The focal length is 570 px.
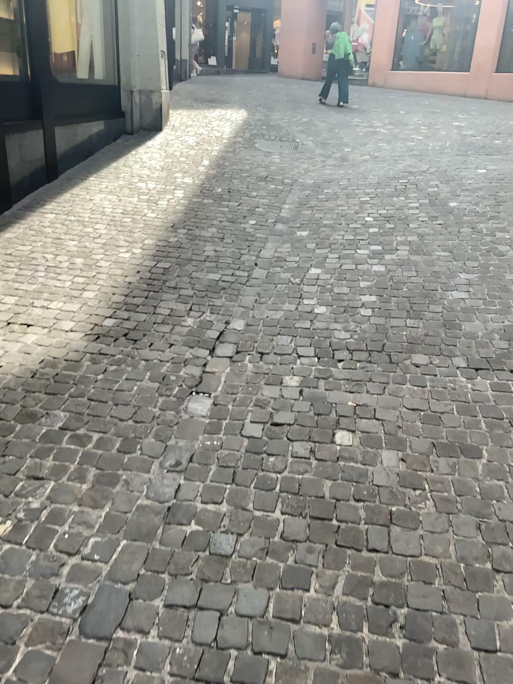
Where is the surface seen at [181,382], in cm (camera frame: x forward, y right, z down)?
(277, -36, 23)

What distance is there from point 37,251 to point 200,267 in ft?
4.07

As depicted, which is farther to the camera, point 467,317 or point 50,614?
point 467,317

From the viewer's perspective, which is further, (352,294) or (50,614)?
(352,294)

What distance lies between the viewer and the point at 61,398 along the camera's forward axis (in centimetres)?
260

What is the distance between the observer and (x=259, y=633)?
1.61m

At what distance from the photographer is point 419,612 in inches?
65.6

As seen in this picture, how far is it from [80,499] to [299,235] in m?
3.05

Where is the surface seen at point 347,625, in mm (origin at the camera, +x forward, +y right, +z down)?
(1631, 262, 828)

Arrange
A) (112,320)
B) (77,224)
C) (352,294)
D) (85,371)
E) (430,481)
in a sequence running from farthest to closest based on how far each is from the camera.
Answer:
(77,224) → (352,294) → (112,320) → (85,371) → (430,481)

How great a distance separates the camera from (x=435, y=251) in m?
4.24

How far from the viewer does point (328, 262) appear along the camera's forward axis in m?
4.11

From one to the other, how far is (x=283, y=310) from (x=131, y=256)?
135 cm

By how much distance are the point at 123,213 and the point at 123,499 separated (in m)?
3.43

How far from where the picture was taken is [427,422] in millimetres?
2469

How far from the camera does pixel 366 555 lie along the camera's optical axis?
72.8 inches

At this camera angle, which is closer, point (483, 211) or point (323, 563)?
point (323, 563)

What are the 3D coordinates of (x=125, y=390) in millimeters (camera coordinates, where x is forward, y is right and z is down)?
(2680, -608, 260)

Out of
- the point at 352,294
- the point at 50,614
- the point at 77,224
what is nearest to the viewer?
the point at 50,614

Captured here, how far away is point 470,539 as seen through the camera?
74.9 inches

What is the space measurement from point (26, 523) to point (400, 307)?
2400 millimetres

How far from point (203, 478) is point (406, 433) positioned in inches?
34.5

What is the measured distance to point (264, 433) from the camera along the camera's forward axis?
95.7 inches
